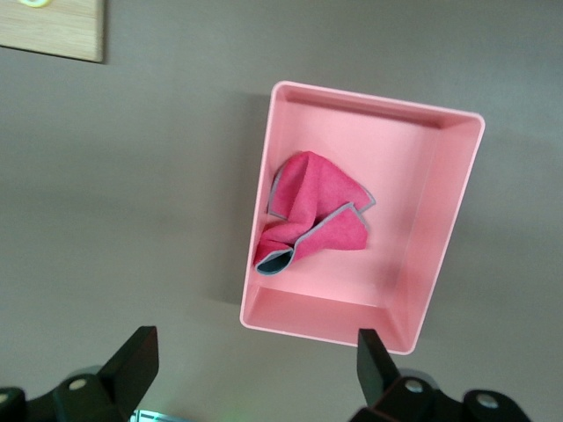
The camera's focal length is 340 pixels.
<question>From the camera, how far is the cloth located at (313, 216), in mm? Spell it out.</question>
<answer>four hundred ninety-two millimetres</answer>
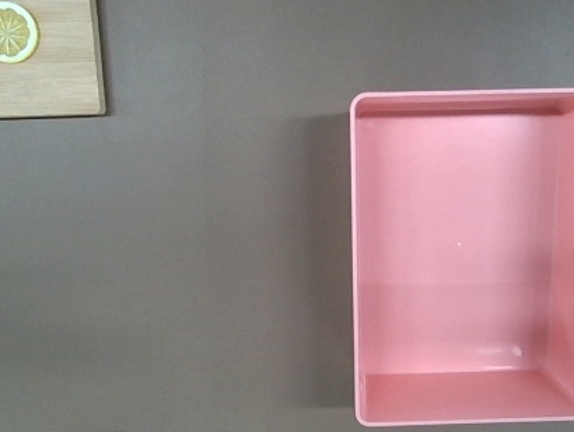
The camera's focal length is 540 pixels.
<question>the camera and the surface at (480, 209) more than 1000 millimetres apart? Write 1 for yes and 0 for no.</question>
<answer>0</answer>
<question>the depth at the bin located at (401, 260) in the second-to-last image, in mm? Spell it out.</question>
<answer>five hundred thirty millimetres</answer>
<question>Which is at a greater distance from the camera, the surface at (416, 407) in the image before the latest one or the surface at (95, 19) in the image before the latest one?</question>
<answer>the surface at (95, 19) in the image before the latest one</answer>
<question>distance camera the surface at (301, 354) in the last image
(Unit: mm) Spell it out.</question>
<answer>six hundred nineteen millimetres</answer>
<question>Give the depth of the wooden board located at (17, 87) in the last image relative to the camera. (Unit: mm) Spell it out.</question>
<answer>five hundred ninety millimetres</answer>
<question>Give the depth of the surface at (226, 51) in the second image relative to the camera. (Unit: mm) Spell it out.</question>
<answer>five hundred eighty-one millimetres</answer>
